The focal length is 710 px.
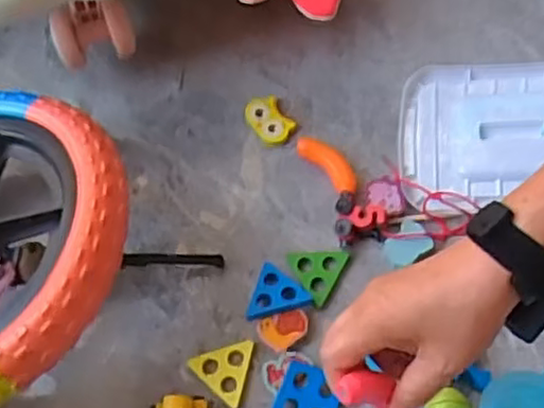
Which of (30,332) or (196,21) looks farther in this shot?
(196,21)

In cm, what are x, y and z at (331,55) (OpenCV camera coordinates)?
(5.7, -14.2, 67.3)

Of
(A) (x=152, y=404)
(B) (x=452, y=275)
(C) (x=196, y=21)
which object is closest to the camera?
(B) (x=452, y=275)

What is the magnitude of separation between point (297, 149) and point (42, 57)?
0.883ft

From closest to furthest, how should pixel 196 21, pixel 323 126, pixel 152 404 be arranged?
pixel 152 404 → pixel 323 126 → pixel 196 21

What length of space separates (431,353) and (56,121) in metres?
0.320

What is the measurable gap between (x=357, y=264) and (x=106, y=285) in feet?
0.690

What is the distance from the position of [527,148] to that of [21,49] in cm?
49.1

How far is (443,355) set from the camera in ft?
1.220

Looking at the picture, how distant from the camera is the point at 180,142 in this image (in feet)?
2.154

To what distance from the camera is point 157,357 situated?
0.573 metres

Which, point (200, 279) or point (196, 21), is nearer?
point (200, 279)

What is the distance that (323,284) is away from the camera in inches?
22.94

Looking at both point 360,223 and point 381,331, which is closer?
point 381,331

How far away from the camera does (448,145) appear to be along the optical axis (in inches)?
24.29

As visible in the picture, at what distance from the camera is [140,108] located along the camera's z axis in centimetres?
66.7

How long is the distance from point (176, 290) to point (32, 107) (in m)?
0.181

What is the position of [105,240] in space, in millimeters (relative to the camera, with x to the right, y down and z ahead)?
(-109, 24, 484)

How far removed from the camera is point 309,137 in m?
0.629

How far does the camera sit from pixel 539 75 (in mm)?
623

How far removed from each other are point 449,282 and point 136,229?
0.318m

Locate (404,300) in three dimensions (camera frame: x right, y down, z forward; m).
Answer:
(0.073, 0.053, 0.385)

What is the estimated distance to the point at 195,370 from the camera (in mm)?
561
